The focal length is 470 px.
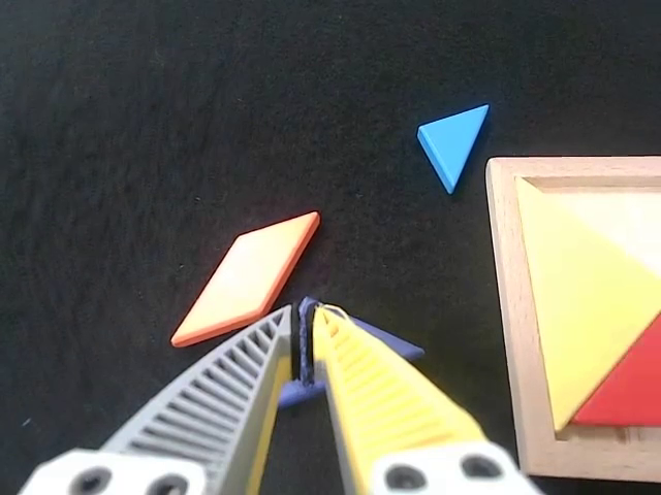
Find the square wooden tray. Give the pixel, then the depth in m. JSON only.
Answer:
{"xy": [504, 299], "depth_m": 0.173}

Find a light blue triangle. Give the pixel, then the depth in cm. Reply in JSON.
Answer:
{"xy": [454, 144], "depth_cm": 20.4}

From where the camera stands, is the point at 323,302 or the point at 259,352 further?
the point at 323,302

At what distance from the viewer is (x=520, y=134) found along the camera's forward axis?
0.682 ft

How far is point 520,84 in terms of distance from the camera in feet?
0.72

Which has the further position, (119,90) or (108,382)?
(119,90)

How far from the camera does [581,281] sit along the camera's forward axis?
172 mm

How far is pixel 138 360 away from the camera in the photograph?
184 mm

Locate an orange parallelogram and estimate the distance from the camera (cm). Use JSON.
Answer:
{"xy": [248, 276], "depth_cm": 18.6}

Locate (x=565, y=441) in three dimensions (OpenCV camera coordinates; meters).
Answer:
(0.078, 0.063, 0.149)

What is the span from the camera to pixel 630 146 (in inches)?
7.83

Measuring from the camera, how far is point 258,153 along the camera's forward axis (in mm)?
219

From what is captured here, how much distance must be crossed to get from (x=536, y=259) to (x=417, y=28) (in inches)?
5.41

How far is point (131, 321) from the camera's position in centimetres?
19.1

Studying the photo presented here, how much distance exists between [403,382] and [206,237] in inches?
4.95

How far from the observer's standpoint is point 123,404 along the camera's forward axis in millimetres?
177

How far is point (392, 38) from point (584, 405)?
0.614 ft

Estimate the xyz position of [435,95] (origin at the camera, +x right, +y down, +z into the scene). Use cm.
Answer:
(5.5, -7.0, 22.3)

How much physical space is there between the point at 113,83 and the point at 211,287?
0.14m
